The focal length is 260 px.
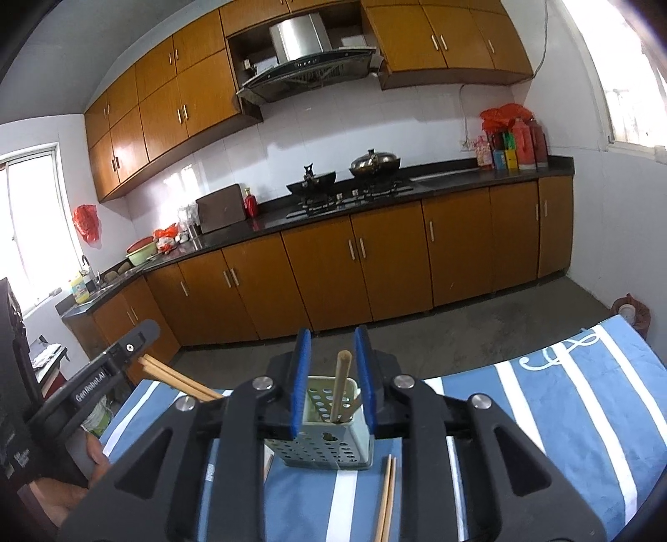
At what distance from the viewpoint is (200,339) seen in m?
1.67

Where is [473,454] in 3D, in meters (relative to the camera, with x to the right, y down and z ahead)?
(0.040, 0.052, 0.051)

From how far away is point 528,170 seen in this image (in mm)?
1172

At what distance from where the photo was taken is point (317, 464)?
27.1cm

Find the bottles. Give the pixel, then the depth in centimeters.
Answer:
(511, 144), 129.5 centimeters

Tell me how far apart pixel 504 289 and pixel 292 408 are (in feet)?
5.95

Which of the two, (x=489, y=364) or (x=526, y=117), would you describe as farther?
(x=526, y=117)

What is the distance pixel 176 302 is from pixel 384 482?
1750mm

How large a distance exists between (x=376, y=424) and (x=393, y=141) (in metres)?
1.83

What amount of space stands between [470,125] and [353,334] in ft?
5.61

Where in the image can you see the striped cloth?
(584, 417)

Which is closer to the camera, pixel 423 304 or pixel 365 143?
pixel 423 304

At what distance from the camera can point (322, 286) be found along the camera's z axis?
1429 mm

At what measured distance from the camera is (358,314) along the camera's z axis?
4.915ft

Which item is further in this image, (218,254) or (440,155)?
(440,155)

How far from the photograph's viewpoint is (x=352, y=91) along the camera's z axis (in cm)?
145.5

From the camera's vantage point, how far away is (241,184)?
176.2 centimetres

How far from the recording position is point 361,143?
63.01 inches

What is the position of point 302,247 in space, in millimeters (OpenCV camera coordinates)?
(-158, -129, 1340)
